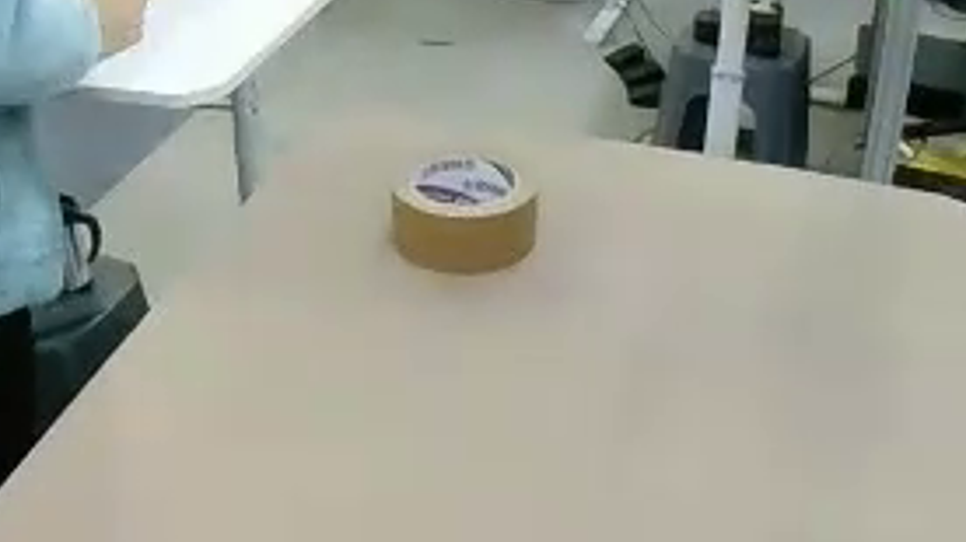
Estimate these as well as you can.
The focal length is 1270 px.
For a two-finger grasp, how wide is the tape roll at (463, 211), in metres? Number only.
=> 0.106
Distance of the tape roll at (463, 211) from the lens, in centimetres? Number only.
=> 91.5
